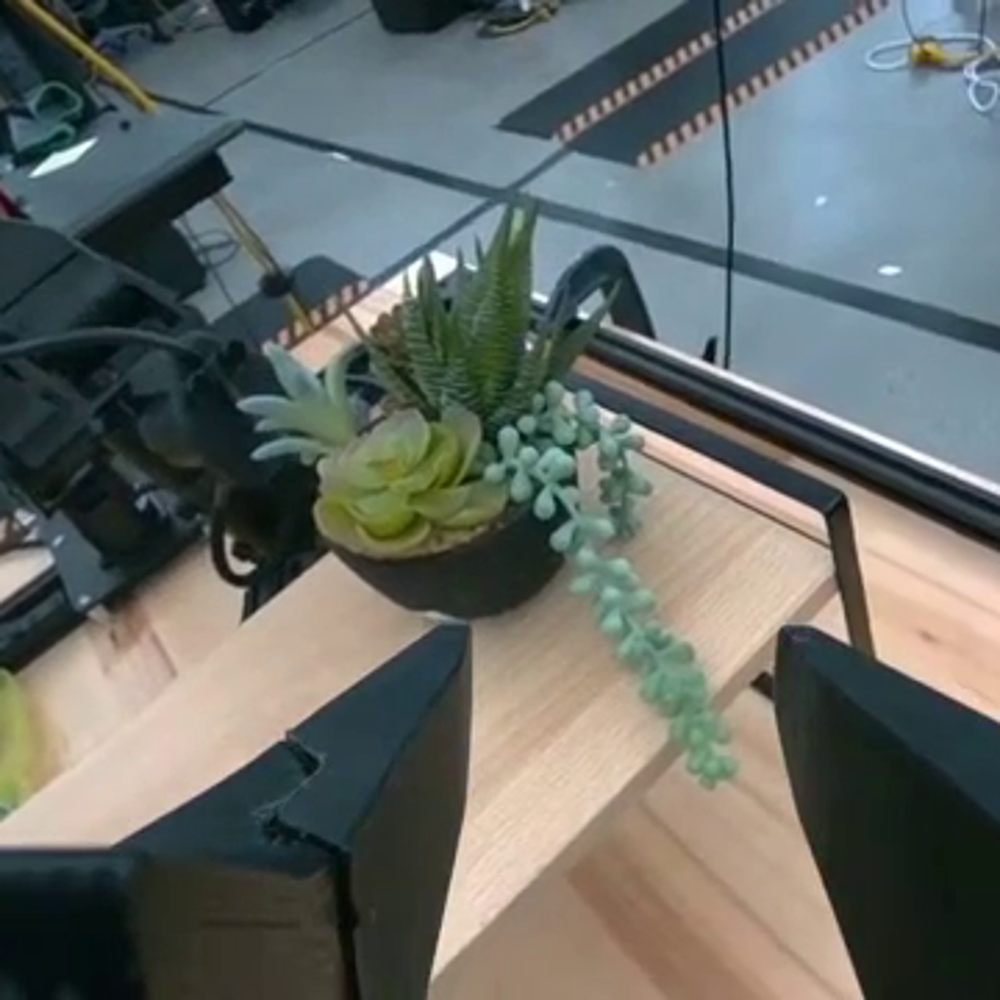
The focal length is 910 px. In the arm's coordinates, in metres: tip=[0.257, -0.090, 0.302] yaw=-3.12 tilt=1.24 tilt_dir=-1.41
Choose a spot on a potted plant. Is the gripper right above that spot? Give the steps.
Potted plant: pixel (445, 487)
Where the gripper would land: below the image
Offset right in the image: about -0.087 m
Offset up in the image: about 0.174 m
Image right, in the arm's axes = (cos(yaw), sin(yaw)) = (cos(-3.12), sin(-3.12)) = (-1.000, -0.022)
Image up, in the arm's axes = (-sin(yaw), cos(yaw)) = (0.022, -1.000)
Move = offset right * image right + offset up * image up = -0.087 * (-1.000, -0.022) + 0.174 * (0.022, -1.000) = (0.091, -0.172) m
New position = tip + move = (0.257, -0.090) + (0.091, -0.172) = (0.348, -0.262) m
Length of the move = sqrt(0.091^2 + (-0.172)^2) = 0.195 m
Lined up (within 0.02 m)? 0.195 >= 0.02, so no
